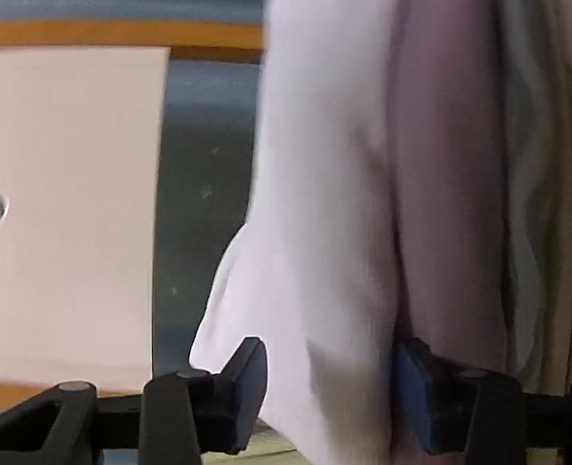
viewer distance to pixel (199, 209): 76 cm.
further back: pixel (27, 183) or pixel (443, 254): Pixel (27, 183).
camera range gap pixel (206, 96) over pixel (360, 93): 60 cm.
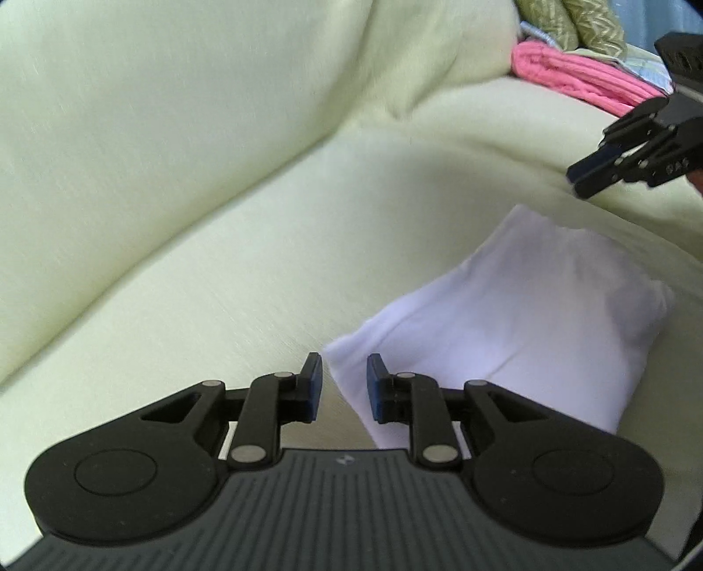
viewer distance to pixel (385, 95): 46 cm.
further back: pixel (451, 40) or pixel (190, 77): Pixel (451, 40).
